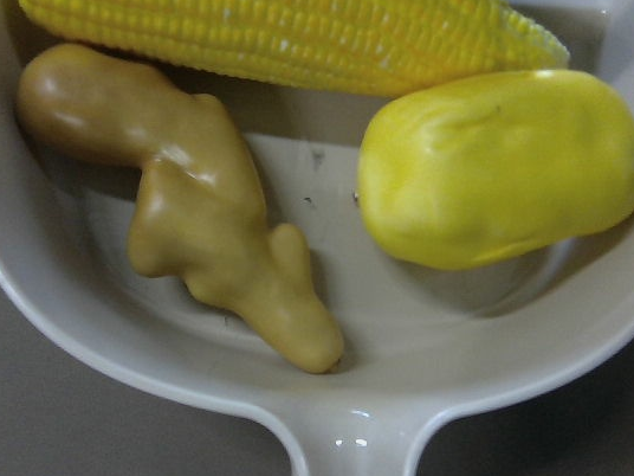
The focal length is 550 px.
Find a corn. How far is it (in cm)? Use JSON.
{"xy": [361, 42], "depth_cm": 16.1}
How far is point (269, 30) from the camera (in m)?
0.159
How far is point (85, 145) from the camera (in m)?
0.168
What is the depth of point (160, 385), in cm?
14.3
